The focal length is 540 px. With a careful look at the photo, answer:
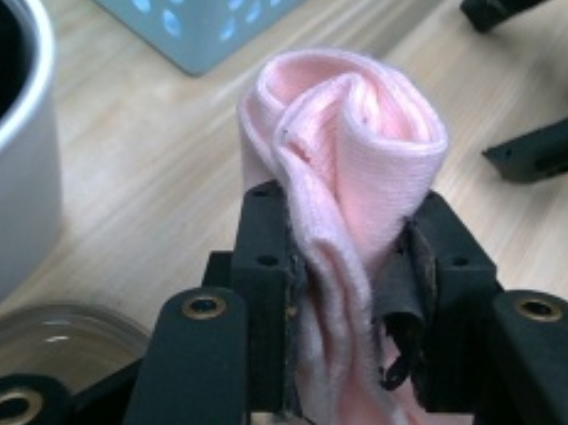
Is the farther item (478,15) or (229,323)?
(478,15)

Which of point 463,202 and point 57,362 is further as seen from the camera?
point 463,202

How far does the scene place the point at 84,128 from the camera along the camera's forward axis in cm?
18.7

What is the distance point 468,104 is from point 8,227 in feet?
0.646

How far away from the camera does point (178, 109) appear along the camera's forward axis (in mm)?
201

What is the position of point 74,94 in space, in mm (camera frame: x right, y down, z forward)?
(-75, -43, 192)

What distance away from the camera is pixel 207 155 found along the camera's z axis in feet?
0.638

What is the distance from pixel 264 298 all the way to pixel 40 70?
0.209ft

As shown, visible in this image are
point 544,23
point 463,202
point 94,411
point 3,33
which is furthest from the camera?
point 544,23

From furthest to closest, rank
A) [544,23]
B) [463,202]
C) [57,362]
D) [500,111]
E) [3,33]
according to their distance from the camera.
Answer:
[544,23] > [500,111] > [463,202] > [57,362] > [3,33]

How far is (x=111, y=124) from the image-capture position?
190 mm

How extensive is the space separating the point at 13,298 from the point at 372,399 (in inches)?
4.49

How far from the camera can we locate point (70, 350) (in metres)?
0.153

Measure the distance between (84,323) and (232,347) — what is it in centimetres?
10.8

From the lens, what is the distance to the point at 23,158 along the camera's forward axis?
10.8 centimetres

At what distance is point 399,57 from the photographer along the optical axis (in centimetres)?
24.5

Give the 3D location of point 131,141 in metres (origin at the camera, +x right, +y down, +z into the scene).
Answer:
(-0.054, -0.025, 0.189)

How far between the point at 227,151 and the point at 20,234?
0.083 m

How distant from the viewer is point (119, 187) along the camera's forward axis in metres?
0.180

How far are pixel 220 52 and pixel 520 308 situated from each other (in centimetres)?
16.5

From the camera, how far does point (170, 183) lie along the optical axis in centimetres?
18.6

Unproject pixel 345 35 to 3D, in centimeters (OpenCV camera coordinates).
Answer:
(2.8, -8.1, 24.2)
